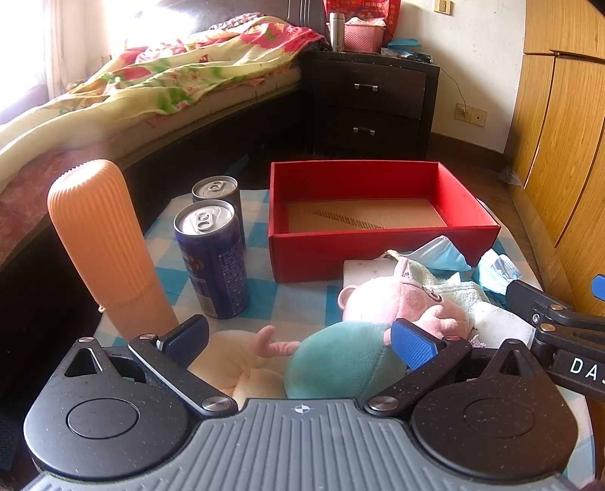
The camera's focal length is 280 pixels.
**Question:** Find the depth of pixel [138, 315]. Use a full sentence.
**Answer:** Along the camera's viewing axis, pixel [138, 315] is 18.7 cm out.

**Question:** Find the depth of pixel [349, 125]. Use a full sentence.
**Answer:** Along the camera's viewing axis, pixel [349, 125] is 106.1 cm out.

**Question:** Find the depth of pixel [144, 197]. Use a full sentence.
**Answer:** Along the camera's viewing axis, pixel [144, 197] is 52.2 cm out.

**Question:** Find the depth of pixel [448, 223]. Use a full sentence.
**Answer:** Along the camera's viewing axis, pixel [448, 223] is 39.4 cm out.

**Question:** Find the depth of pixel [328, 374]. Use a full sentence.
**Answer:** Along the camera's viewing axis, pixel [328, 374] is 14.7 cm out.

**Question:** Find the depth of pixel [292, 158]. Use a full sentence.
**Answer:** Along the camera's viewing axis, pixel [292, 158] is 119.4 cm out.

